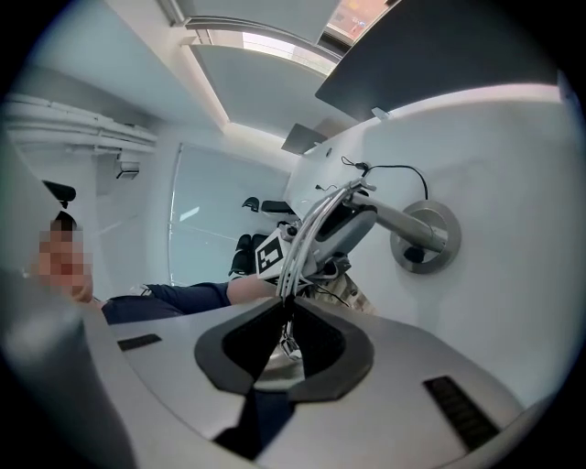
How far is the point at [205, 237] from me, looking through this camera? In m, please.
2.17 m
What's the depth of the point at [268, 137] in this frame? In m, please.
1.74 m
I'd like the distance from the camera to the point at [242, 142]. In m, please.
1.71 m
